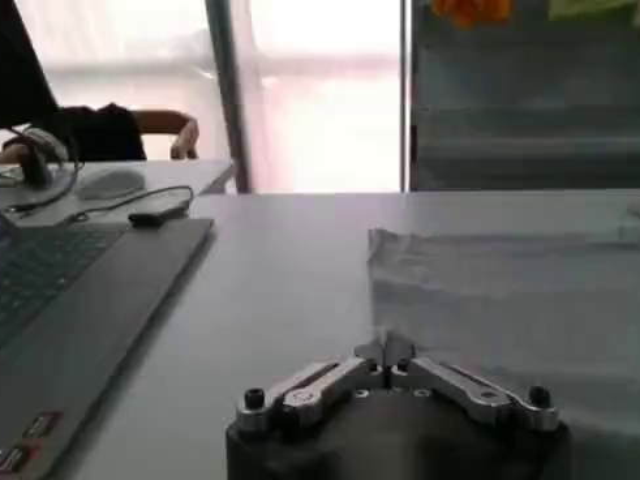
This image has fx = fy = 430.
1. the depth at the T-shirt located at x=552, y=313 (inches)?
about 13.7 in
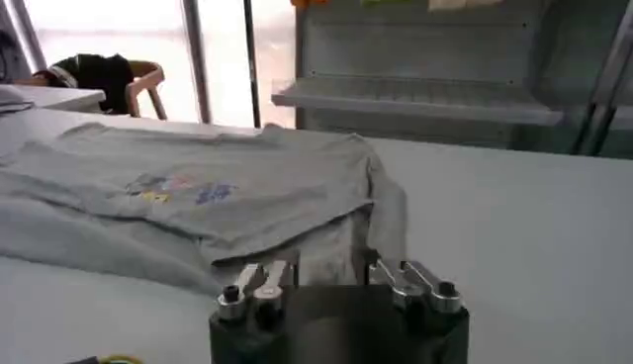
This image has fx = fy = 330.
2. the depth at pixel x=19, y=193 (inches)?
about 15.4 in
